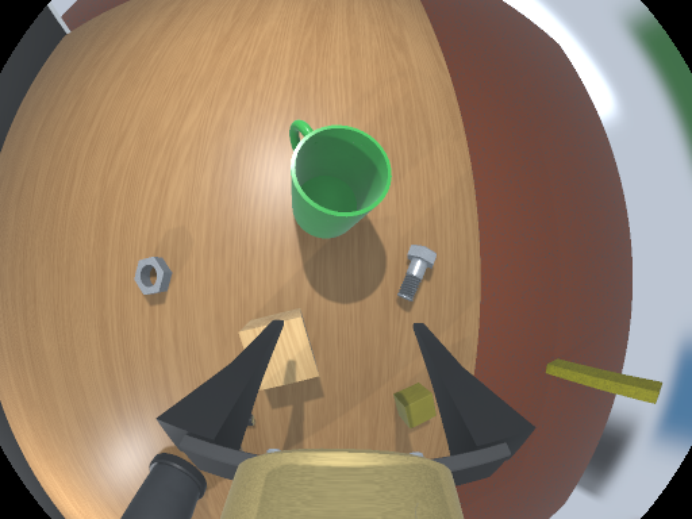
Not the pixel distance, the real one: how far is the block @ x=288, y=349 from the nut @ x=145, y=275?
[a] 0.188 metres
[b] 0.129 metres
[a]

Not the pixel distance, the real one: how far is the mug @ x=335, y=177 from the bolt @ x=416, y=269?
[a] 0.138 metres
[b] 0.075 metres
[a]

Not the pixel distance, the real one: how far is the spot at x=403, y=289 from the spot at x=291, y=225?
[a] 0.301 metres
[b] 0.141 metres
[b]

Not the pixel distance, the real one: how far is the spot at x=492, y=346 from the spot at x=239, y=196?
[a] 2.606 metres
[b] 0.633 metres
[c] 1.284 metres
[c]

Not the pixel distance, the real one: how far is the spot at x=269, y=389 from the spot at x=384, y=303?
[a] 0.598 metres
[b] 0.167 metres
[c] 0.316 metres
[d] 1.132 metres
[b]

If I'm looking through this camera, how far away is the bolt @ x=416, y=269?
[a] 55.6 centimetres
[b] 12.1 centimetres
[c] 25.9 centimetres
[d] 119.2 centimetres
[c]

